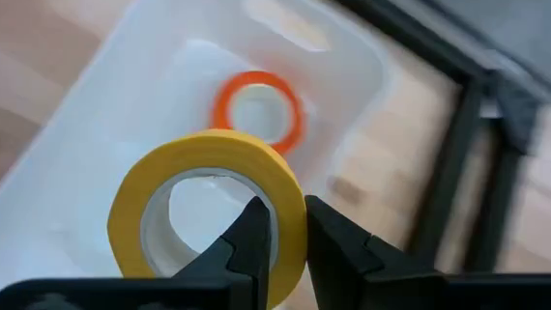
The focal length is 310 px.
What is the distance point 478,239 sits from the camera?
0.871ft

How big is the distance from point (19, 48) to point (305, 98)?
0.662ft

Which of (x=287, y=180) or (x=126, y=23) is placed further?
(x=126, y=23)

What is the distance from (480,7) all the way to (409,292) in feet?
1.231

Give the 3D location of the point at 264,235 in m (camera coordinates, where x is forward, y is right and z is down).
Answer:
(0.077, -0.003, 0.020)

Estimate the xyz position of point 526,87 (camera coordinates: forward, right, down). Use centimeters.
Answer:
(30.8, 23.9, -6.4)

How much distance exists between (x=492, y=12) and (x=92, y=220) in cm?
40.6

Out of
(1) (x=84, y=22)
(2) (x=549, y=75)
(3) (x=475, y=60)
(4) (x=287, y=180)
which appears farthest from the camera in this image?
(2) (x=549, y=75)

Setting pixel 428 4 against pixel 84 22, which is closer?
pixel 84 22

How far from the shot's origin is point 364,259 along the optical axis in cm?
6.5

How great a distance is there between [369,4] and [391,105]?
87mm

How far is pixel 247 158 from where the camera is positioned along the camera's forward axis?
9.4 cm

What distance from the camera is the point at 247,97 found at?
236 mm

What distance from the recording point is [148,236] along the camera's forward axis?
0.327 feet

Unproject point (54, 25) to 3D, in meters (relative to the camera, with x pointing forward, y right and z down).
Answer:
(0.210, -0.152, -0.089)

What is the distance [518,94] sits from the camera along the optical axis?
30.0 cm

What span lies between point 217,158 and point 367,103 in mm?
204

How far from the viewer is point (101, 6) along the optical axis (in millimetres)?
222

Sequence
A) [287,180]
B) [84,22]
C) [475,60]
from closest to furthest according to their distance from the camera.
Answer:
[287,180] → [84,22] → [475,60]

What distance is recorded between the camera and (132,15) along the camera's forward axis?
0.227 m

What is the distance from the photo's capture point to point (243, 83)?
235mm

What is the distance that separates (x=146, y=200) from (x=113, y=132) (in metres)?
0.135

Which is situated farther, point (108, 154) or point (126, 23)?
point (126, 23)
